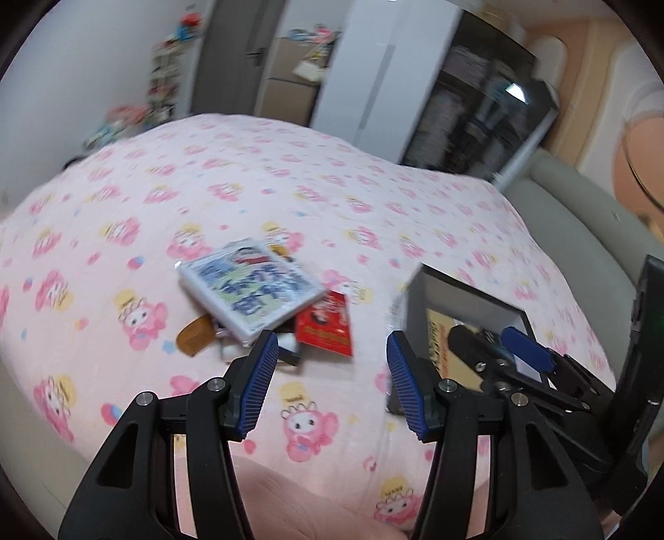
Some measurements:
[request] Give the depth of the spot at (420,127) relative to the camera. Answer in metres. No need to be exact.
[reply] 1.7
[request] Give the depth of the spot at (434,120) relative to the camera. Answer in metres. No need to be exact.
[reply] 1.7
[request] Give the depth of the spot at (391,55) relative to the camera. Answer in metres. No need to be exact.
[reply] 1.4
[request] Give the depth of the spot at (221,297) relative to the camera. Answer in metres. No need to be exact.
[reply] 0.3
